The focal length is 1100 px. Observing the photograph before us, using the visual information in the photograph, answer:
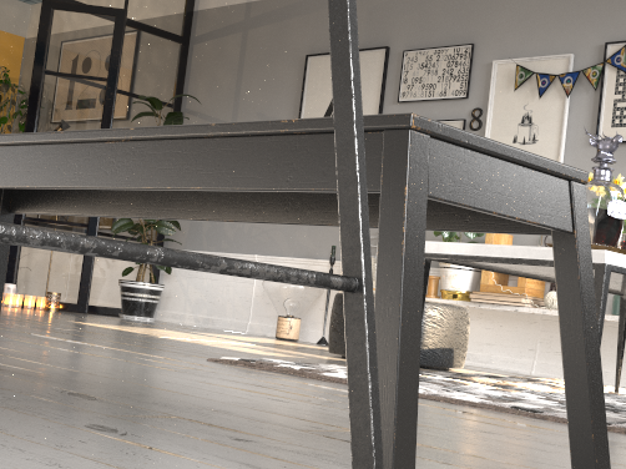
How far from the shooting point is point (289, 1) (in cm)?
853

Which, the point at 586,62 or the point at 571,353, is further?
the point at 586,62

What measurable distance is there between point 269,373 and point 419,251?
2.53m

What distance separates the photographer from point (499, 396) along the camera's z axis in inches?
144

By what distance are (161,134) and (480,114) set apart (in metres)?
5.70

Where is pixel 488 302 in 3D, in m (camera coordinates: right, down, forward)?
(1.03, 0.40, 6.46)

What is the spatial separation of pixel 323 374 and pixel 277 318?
14.8 ft

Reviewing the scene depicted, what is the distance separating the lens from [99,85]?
8.34 m

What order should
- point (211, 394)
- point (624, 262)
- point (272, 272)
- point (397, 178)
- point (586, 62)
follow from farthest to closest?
point (586, 62) > point (624, 262) > point (211, 394) > point (397, 178) > point (272, 272)

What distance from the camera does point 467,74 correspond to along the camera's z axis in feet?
23.6

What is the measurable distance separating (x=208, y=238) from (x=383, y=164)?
25.0 ft

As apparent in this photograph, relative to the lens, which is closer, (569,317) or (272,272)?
(272,272)

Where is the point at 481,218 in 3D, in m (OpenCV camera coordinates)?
(0.25, -0.02, 1.62)

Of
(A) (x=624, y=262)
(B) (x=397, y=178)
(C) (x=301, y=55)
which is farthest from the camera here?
(C) (x=301, y=55)

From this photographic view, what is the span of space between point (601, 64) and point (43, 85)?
417 centimetres

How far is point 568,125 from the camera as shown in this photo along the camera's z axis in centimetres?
662

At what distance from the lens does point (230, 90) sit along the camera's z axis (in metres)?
8.89

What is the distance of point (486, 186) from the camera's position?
1.34 m

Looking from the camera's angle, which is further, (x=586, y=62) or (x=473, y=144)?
(x=586, y=62)

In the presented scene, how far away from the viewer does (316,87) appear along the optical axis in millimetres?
8162

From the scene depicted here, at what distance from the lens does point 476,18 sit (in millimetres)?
7224

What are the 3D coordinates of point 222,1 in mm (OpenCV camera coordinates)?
(-742, -1916, 9115)

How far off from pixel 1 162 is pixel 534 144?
207 inches
